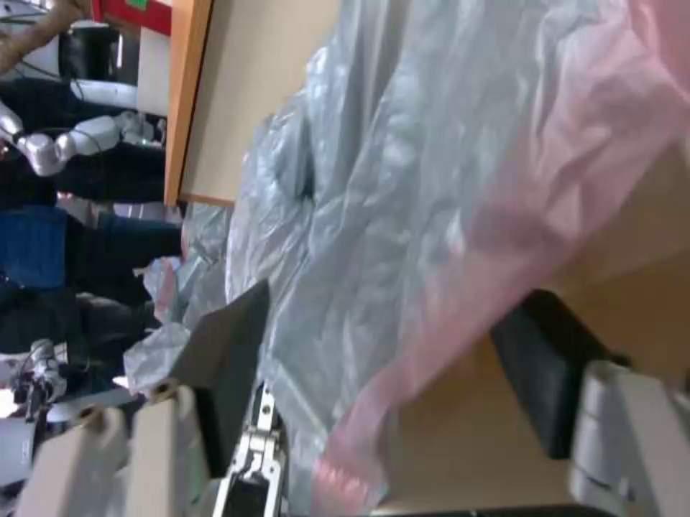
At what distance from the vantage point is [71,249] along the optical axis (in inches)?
67.66

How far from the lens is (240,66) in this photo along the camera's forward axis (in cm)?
34.9

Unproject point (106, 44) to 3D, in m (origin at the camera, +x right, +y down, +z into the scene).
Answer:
(-1.053, -0.701, 1.531)

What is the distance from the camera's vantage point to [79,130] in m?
1.594

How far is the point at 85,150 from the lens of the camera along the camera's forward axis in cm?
160.5

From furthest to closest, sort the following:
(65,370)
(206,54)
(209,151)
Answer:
(65,370) > (209,151) > (206,54)

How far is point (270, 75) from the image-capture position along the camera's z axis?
0.365 meters

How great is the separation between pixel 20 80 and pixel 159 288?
109.5 cm

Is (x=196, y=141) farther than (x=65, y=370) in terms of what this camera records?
No

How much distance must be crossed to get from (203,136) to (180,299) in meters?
0.852

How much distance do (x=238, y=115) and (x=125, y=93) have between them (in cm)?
146.5

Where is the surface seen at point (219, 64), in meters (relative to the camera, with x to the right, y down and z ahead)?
(-0.123, -0.141, 0.341)

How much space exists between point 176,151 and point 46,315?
1728 millimetres

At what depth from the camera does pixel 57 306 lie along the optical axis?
1.630 m

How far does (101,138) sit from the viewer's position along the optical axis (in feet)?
5.507

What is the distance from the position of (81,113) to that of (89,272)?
594 millimetres

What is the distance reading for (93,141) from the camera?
1.634 metres

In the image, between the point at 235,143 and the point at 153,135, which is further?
the point at 153,135

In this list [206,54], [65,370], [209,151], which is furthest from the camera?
[65,370]

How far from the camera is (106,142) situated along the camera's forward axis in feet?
5.630

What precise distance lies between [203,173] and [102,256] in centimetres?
176.7

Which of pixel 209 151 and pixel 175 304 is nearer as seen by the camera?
pixel 209 151

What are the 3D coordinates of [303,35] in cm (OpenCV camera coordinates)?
(-4.1, -16.3, 34.3)
